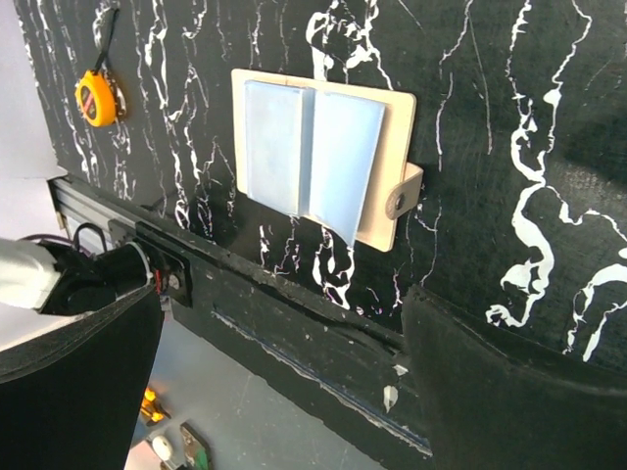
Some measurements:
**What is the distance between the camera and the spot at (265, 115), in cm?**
about 31.6 centimetres

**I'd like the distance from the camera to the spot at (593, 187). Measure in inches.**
about 8.3 inches

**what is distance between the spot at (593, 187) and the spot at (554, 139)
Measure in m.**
about 0.029 metres

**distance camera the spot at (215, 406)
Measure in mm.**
about 591 millimetres

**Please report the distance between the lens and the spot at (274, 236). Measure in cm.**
about 37.9 centimetres

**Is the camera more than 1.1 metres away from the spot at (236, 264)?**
no

